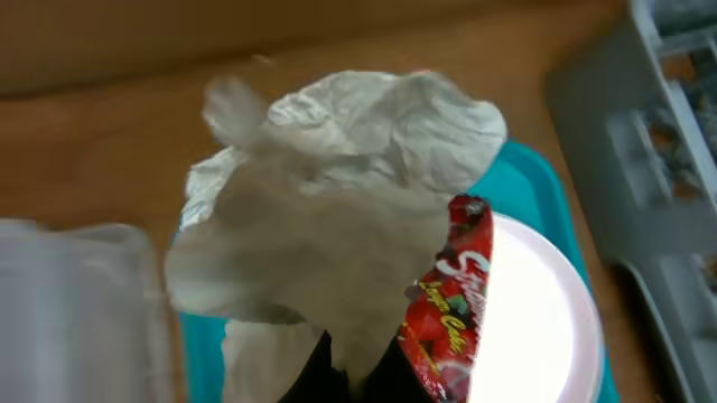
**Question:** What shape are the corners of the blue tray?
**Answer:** The blue tray has rounded corners.

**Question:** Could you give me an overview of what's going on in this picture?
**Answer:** Dark gripper fingers are at the bottom of the view, with crumpled pale paper just in front of them. Behind it, a red printed wrapper and a white round plate can be seen with a blue tray on a brown surface. A translucent container sits on the left and a grey rack-like object stands on the right.

**Question:** Give me the depth of the spot at pixel 519,377.
**Answer:** 10.7 inches

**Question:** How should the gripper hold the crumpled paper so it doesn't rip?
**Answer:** Pinch it gently and lift slowly.

**Question:** What depth would a depth sensor at the camera report for the white plate located at 537,314?
**Answer:** 11.0 inches

**Question:** Distance between the white plate located at 537,314 and the spot at pixel 674,190 please
**Answer:** 4.9 inches

**Question:** How far does the spot at pixel 504,92 lie from the point of view of this shot?
**Answer:** 12.4 inches

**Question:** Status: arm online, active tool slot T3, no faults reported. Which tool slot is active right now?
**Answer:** The active tool slot is T3.

